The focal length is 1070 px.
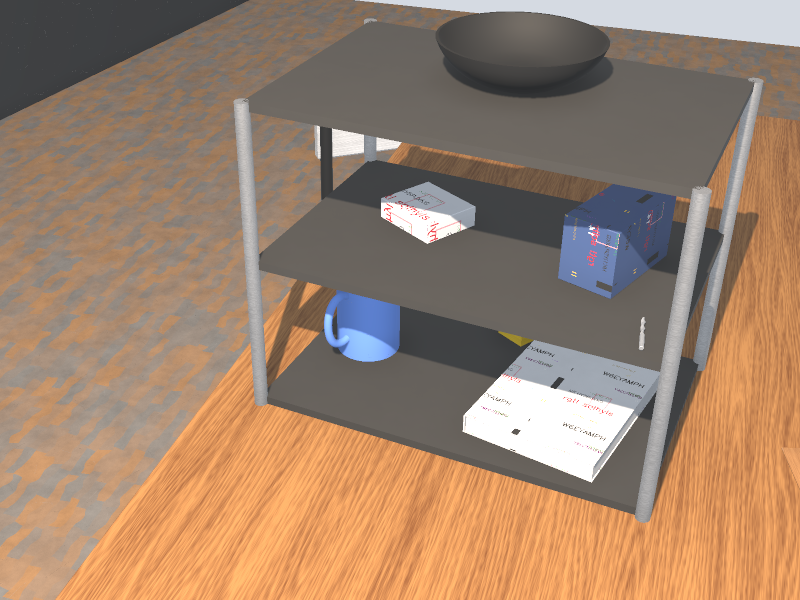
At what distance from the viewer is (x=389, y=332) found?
133.8cm

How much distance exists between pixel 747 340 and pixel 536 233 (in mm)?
371

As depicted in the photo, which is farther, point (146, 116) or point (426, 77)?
point (146, 116)

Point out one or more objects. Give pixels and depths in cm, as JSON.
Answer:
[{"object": "box", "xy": [428, 212], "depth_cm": 123.6}, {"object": "book", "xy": [562, 407], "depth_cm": 123.4}]

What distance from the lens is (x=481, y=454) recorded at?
119.9cm

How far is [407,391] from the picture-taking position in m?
1.297

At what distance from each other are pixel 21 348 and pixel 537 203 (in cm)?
196.8

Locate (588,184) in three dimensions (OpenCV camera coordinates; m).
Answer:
(0.321, -0.197, 1.820)

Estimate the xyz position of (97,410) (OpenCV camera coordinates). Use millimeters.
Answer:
(-749, 273, 2647)

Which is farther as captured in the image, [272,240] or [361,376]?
[272,240]

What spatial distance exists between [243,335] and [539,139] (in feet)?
6.618

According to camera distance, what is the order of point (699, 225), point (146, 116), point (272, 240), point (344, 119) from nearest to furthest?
point (699, 225) → point (344, 119) → point (272, 240) → point (146, 116)

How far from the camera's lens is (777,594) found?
1.043m

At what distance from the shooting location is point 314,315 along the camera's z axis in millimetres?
1457

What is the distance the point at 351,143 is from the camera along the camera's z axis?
2.420m

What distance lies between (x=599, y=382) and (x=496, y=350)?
154mm

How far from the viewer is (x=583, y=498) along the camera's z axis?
1.153 m

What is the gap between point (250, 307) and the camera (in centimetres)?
121.2
